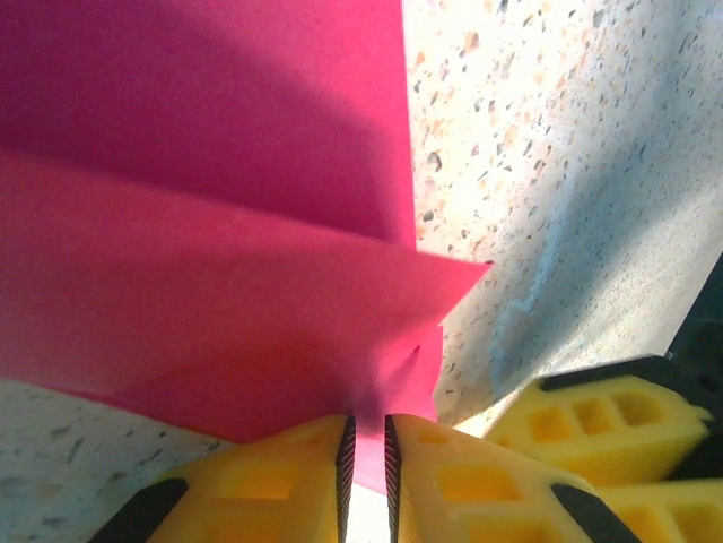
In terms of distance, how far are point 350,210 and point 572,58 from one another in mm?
64

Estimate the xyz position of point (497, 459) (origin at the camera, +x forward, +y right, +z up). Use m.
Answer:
(0.069, 0.021, -0.030)

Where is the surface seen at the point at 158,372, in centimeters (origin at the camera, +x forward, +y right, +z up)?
(5.6, -2.6, -1.3)

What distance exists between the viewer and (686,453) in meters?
0.110

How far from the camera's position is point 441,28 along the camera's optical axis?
0.065 metres

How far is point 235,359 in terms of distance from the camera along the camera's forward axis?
6.3 cm

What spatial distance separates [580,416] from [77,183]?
127mm

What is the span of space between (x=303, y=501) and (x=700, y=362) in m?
0.133

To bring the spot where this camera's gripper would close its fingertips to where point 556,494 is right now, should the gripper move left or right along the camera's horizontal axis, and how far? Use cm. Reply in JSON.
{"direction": "right", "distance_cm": 2.5}

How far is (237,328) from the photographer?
61 mm

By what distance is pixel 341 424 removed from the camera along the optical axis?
8.3 centimetres

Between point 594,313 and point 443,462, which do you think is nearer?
point 443,462

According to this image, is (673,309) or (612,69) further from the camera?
(673,309)

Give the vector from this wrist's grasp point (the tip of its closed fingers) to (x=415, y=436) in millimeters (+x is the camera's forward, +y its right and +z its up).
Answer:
(-16, 8, 5)

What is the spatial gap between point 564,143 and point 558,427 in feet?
0.246

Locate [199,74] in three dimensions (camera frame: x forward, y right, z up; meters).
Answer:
(0.046, -0.017, 0.021)

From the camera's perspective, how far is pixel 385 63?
0.198 ft

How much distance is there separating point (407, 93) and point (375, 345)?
0.044m

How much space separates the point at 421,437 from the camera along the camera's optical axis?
0.077 meters

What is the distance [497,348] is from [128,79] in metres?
0.122

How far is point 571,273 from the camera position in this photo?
0.501 ft

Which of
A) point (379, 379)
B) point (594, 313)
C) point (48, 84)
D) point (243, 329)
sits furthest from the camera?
point (594, 313)

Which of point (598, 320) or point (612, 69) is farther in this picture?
point (598, 320)

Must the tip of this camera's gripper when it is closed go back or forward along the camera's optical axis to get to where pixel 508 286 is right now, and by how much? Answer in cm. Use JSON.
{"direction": "forward", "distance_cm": 2.9}

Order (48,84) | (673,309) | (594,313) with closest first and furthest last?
(48,84) < (594,313) < (673,309)

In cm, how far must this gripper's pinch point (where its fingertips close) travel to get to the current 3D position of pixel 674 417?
8.1

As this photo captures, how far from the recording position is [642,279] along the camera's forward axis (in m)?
0.241
